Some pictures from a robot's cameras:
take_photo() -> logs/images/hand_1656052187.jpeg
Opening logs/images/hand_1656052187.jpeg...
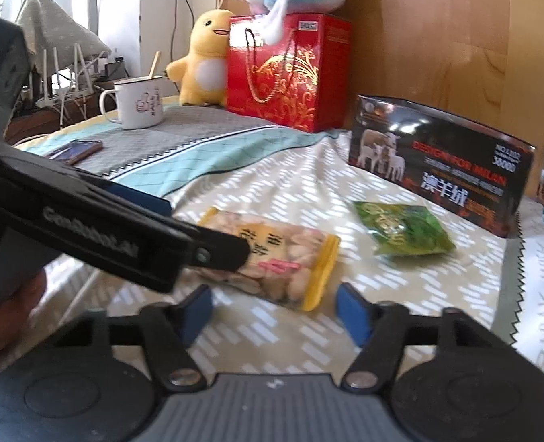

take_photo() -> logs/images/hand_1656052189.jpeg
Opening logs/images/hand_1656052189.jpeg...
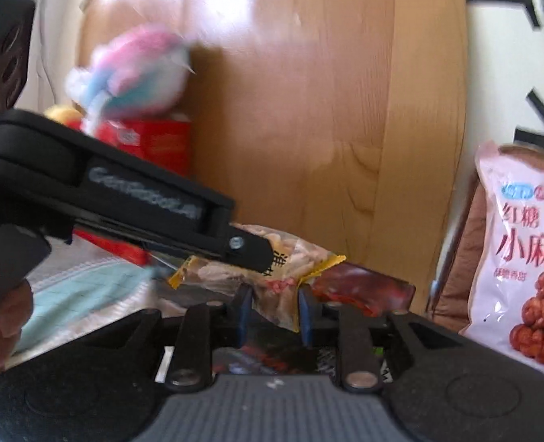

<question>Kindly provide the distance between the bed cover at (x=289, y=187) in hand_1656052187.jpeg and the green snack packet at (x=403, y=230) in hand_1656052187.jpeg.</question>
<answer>around 12 cm</answer>
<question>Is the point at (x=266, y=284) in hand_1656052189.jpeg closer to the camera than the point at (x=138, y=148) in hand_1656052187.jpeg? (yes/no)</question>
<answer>yes</answer>
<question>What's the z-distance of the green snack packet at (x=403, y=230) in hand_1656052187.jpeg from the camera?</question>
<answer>around 19 cm</answer>
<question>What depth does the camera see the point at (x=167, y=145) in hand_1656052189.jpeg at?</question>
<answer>around 38 cm</answer>
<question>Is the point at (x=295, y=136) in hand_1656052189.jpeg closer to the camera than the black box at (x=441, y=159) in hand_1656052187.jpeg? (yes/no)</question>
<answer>no</answer>
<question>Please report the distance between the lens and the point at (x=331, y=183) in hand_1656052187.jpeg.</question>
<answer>around 29 cm</answer>
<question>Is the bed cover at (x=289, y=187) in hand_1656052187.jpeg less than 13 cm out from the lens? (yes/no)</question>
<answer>no</answer>
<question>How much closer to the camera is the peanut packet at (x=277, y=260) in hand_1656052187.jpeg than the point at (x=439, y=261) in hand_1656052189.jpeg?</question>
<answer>16 cm</answer>
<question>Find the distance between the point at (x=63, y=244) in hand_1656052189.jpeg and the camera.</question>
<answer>around 39 cm</answer>
